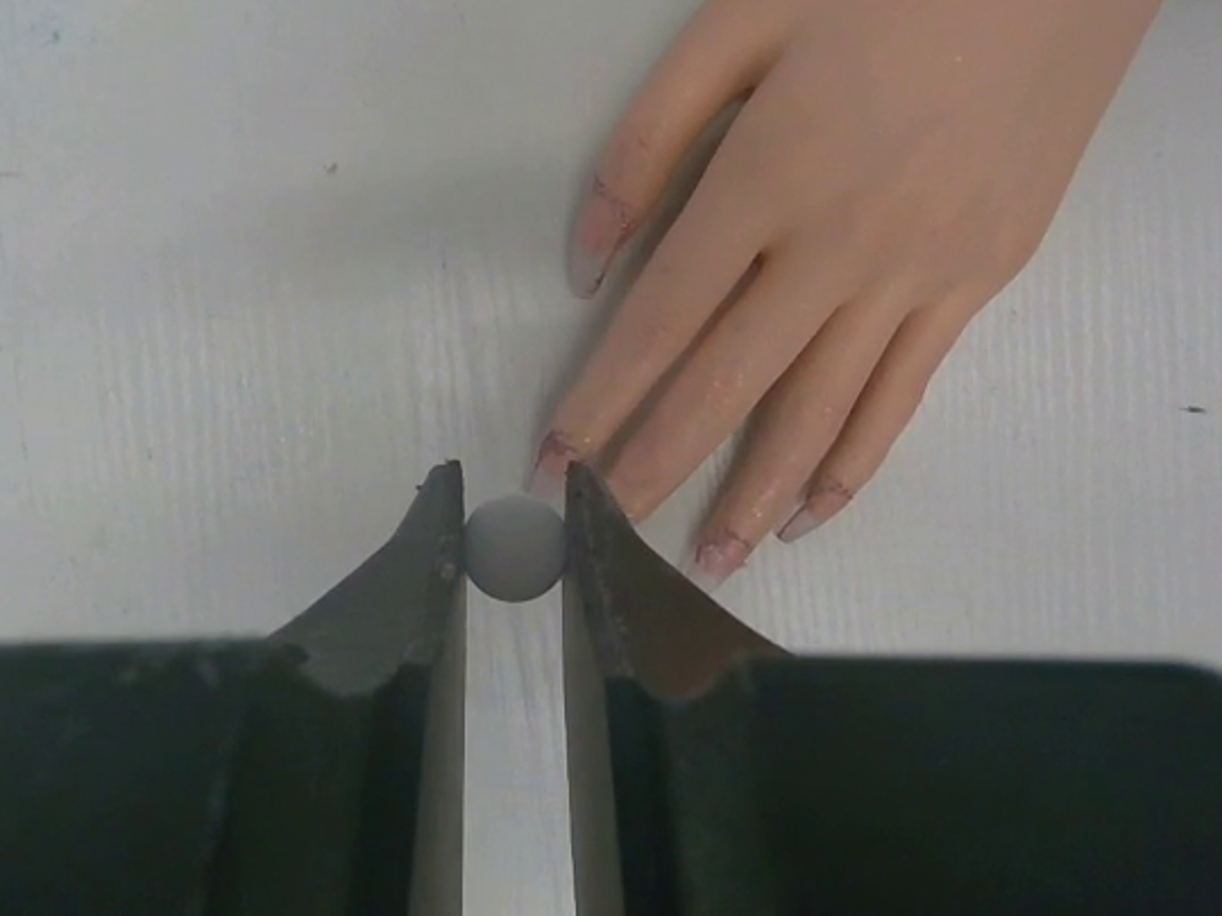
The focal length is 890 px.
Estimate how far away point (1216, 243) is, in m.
0.204
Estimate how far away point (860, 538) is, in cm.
21.4
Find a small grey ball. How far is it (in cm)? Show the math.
Pixel: (513, 531)
Edges: (515, 495), (515, 601)
Span in pixels = 601 - 495 = 106 px
Actual span ≈ 1.5 cm
Depth = focal length · actual span / span in pixels = 890 · 1.5 / 106 = 12.6 cm
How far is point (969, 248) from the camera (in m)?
0.178
